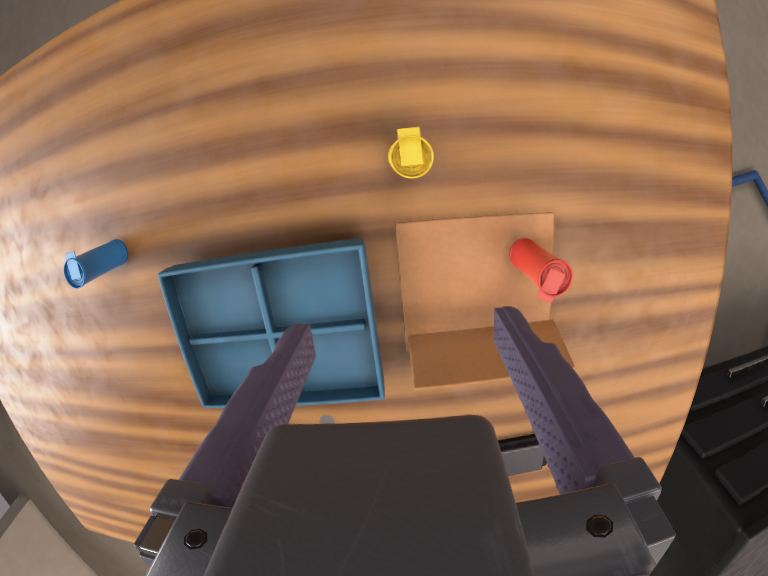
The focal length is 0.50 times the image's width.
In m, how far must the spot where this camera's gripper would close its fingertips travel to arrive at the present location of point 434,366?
0.143

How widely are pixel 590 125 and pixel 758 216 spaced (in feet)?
5.556

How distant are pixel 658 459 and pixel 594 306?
320 millimetres

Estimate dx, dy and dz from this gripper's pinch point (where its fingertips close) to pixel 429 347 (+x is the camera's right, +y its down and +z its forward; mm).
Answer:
(30, 30, 149)

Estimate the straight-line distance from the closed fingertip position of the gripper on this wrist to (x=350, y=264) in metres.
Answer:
0.147

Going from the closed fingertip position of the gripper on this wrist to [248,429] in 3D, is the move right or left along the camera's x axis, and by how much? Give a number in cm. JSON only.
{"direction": "left", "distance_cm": 4.6}

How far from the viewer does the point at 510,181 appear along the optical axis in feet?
0.985

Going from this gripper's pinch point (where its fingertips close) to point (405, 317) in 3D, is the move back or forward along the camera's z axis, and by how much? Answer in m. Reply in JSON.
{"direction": "forward", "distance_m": 0.171}

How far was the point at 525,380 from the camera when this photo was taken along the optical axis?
114 mm

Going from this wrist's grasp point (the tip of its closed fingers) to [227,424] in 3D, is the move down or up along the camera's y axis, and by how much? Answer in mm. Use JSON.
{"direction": "down", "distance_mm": 20}

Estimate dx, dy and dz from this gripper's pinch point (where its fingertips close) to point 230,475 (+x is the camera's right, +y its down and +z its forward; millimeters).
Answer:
(-46, 26, -87)

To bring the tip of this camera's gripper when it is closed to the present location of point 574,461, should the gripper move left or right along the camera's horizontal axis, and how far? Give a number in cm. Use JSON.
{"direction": "right", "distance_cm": 3.5}

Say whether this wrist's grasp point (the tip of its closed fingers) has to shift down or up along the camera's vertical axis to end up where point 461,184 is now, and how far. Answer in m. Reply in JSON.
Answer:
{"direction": "up", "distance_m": 0.105}

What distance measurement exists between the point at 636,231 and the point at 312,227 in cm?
30.4

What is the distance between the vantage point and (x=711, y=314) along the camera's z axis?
34.5cm

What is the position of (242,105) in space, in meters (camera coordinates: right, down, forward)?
(-0.117, -0.151, 0.277)

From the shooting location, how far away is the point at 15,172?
11.13 inches

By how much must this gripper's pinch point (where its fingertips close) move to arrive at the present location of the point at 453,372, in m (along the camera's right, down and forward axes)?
(0.046, 0.047, 0.126)

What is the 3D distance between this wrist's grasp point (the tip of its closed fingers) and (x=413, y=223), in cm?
16.1

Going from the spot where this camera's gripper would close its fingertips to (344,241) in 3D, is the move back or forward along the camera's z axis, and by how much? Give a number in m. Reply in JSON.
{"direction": "forward", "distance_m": 0.134}
